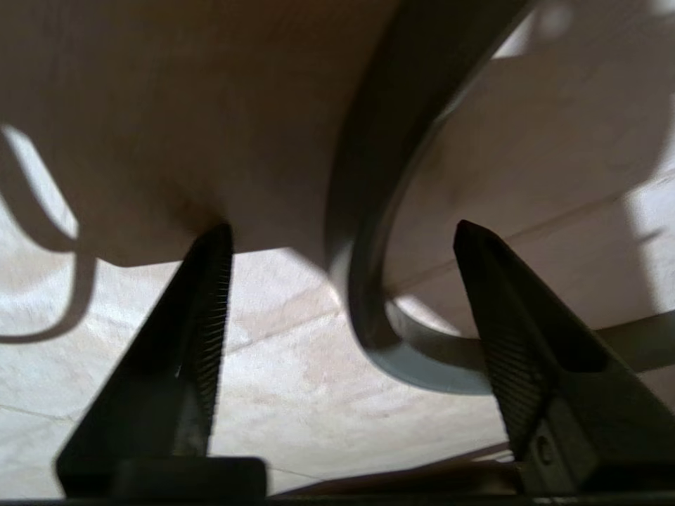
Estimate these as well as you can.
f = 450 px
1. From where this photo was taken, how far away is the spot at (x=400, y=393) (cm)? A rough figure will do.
26 cm.
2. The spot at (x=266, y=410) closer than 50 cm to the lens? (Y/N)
Y.
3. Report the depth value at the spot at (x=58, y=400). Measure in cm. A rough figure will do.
18 cm.
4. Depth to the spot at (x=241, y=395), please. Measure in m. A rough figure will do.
0.22 m.
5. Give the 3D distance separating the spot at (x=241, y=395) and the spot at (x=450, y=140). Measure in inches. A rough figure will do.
6 in.
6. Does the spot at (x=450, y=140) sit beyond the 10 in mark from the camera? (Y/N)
N.
